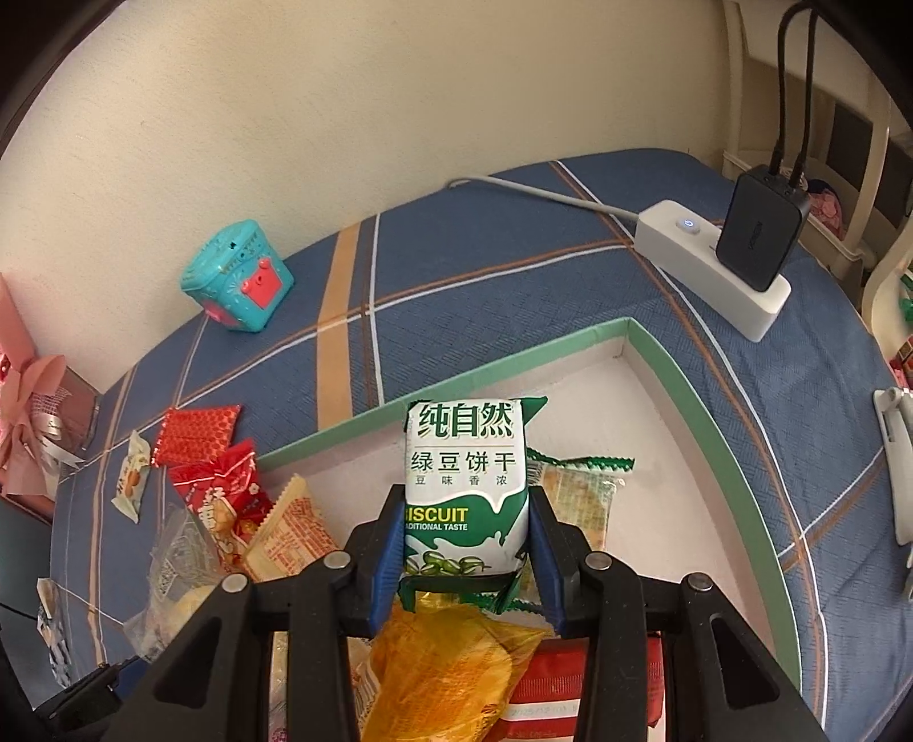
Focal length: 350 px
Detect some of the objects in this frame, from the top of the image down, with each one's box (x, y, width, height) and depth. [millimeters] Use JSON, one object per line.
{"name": "white power strip", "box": [634, 200, 157, 142], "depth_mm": 175}
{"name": "turquoise container", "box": [180, 220, 114, 112], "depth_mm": 238}
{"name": "red snack packet", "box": [151, 405, 90, 61], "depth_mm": 226}
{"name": "red snack packet", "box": [168, 439, 104, 130], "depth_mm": 149}
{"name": "clear plastic snack packet", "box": [517, 449, 116, 157], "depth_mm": 132}
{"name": "orange cream snack packet", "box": [242, 475, 96, 107], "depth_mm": 133}
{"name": "yellow snack packet", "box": [361, 601, 185, 141], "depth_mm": 85}

